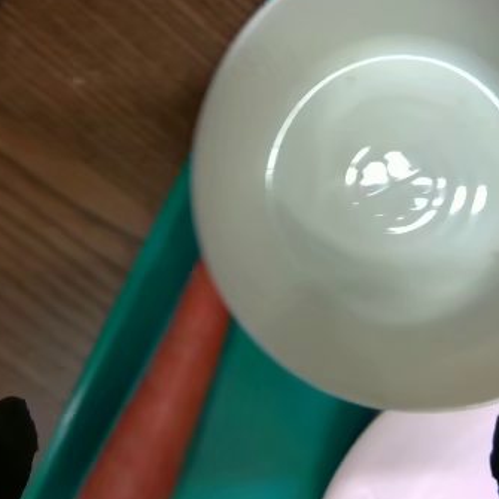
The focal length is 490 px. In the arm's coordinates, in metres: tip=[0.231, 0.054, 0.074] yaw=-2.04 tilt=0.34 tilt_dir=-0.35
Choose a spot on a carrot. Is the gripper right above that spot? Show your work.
Carrot: at (133, 478)
Where the gripper would land: (272, 321)
Error right in the picture ~ -0.045 m
Error up in the picture ~ -0.050 m
Picture right, in the arm's axes = (cos(yaw), sin(yaw)) = (cos(-2.04), sin(-2.04)) = (-0.452, -0.892)
Picture up, in the arm's axes = (-sin(yaw), cos(yaw)) = (0.892, -0.452)
Move = error right * picture right + error up * picture up = -0.045 * (-0.452, -0.892) + (-0.050) * (0.892, -0.452) = (-0.024, 0.063) m
Goal = tip + move = (0.231, 0.054) + (-0.024, 0.063) = (0.207, 0.117) m
Distance to move = sqrt((-0.024)**2 + 0.063**2) = 0.067 m
Lined up (within 0.02 m)? 0.067 >= 0.02, so no
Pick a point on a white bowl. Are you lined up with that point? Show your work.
White bowl: at (440, 140)
Where the gripper would land: (272, 321)
Error right in the picture ~ 0.053 m
Error up in the picture ~ 0.063 m
Picture right, in the arm's axes = (cos(yaw), sin(yaw)) = (cos(-2.04), sin(-2.04)) = (-0.452, -0.892)
Picture up, in the arm's axes = (-sin(yaw), cos(yaw)) = (0.892, -0.452)
Move = error right * picture right + error up * picture up = 0.053 * (-0.452, -0.892) + 0.063 * (0.892, -0.452) = (0.032, -0.076) m
Goal = tip + move = (0.231, 0.054) + (0.032, -0.076) = (0.263, -0.022) m
Distance to move = sqrt(0.032**2 + (-0.076)**2) = 0.082 m
Lined up (within 0.02 m)? 0.082 >= 0.02, so no
